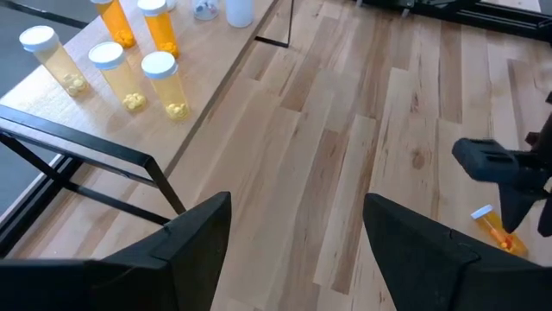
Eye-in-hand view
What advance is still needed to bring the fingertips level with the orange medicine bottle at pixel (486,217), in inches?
9.3 in
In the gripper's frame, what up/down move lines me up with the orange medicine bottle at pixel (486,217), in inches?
down by 6.0 in
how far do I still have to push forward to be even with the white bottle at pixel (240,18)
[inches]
11.1 in
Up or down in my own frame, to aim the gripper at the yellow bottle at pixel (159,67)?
up
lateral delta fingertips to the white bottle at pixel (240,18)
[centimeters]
left by 5.7 cm
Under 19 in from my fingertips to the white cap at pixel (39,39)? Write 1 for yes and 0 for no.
1
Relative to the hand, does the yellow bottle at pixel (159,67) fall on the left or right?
left
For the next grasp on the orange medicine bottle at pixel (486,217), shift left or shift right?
right
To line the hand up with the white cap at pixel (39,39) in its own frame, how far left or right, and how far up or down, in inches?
left by 8.3 in, then up by 2.7 in
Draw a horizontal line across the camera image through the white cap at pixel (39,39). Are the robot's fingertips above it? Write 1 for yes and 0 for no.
0
